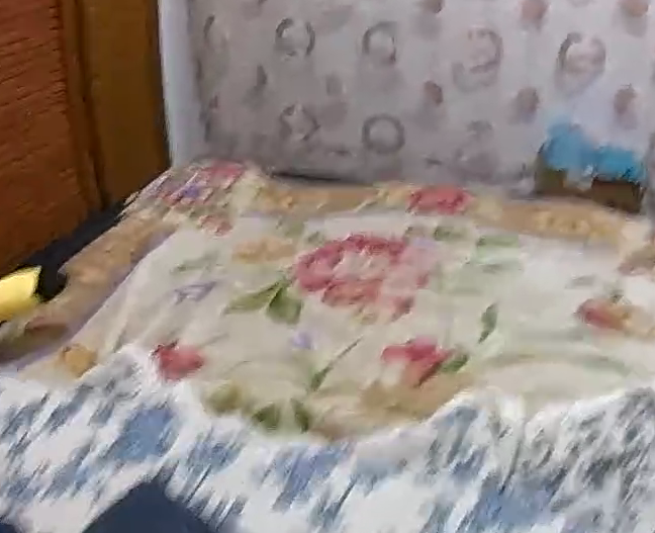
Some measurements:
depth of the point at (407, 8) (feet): 6.1
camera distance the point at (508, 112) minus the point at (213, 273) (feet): 2.4
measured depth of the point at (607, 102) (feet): 5.6
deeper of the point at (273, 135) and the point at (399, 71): point at (273, 135)
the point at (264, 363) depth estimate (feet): 2.8
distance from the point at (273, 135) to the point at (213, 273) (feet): 4.0
